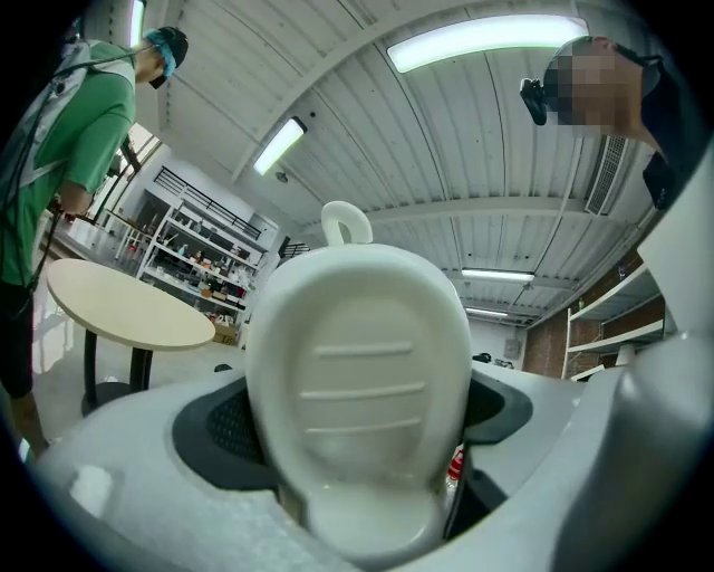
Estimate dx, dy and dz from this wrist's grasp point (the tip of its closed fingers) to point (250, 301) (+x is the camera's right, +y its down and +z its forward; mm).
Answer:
(-2180, 347, 2910)

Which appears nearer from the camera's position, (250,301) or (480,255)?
(480,255)

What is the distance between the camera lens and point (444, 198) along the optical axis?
186.7 cm

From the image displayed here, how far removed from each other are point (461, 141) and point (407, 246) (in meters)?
2.191

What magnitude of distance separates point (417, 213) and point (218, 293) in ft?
11.049

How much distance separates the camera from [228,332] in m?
2.235

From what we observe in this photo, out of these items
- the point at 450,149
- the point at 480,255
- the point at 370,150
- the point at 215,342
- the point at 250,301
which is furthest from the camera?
the point at 250,301

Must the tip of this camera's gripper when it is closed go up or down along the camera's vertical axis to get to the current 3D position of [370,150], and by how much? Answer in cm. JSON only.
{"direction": "up", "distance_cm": 150.4}

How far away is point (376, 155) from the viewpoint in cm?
164.0

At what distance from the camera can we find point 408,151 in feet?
4.791

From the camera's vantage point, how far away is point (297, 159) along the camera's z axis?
1.966 metres

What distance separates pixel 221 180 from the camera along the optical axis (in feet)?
7.894

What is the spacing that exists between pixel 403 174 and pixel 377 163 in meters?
0.331

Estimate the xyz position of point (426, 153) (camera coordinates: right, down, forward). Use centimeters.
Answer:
(69.1, -130.3, 141.0)

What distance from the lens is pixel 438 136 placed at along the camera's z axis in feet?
3.930

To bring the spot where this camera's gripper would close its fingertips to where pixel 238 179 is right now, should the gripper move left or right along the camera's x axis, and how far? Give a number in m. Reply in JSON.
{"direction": "left", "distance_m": 2.396}

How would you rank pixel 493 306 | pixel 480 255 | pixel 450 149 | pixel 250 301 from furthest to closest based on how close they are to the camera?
1. pixel 493 306
2. pixel 250 301
3. pixel 480 255
4. pixel 450 149

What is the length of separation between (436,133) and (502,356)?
5.826 metres

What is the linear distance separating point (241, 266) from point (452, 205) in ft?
11.284

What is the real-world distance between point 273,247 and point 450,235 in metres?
3.481

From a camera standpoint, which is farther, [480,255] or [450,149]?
[480,255]

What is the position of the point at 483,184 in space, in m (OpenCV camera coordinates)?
(1.370, -1.060, 1.452)

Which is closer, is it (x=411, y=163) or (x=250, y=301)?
(x=411, y=163)

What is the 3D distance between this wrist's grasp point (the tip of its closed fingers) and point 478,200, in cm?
226.7

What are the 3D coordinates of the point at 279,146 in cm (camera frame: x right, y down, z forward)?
(-84.9, -143.4, 141.7)

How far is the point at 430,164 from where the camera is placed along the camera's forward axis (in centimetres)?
152.0

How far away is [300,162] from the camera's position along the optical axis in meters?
2.015
